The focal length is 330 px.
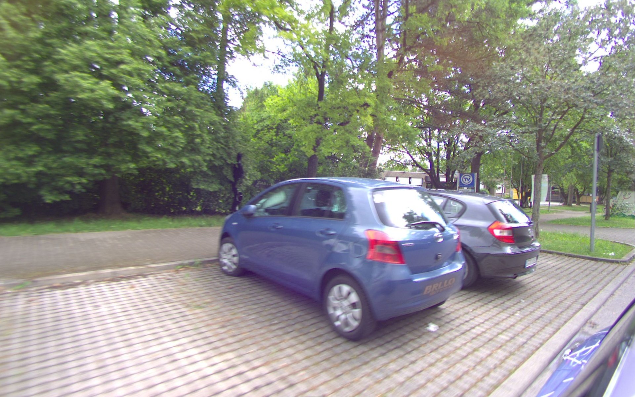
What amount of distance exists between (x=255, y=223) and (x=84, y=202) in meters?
9.87

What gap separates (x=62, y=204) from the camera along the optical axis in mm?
10960

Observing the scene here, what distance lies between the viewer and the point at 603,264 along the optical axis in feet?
22.5

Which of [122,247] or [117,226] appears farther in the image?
[117,226]

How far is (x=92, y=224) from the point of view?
346 inches

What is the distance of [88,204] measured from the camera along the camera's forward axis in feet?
39.5

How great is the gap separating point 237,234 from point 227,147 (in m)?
7.37

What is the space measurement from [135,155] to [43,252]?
416 cm

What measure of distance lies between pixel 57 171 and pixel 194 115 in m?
3.36

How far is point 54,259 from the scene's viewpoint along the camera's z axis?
196 inches

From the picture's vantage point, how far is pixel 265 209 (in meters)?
4.42

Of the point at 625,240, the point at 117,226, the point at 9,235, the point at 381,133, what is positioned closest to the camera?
the point at 9,235

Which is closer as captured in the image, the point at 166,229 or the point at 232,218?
the point at 232,218

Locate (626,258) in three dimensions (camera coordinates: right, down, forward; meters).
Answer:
(6.90, 1.36, 7.24)

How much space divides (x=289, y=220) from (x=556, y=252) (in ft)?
24.6

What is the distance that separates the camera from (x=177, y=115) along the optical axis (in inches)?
321

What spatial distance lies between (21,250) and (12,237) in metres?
1.33

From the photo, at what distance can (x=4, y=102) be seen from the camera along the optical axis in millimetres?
6655

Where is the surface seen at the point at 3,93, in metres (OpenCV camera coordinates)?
(-6.36, -2.00, 6.74)

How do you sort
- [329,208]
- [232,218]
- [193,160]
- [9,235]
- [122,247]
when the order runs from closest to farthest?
[329,208]
[232,218]
[122,247]
[9,235]
[193,160]

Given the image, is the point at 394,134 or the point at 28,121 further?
the point at 394,134

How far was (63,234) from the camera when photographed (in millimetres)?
6871

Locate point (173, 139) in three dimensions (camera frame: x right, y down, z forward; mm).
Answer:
(-3583, -1357, 8390)
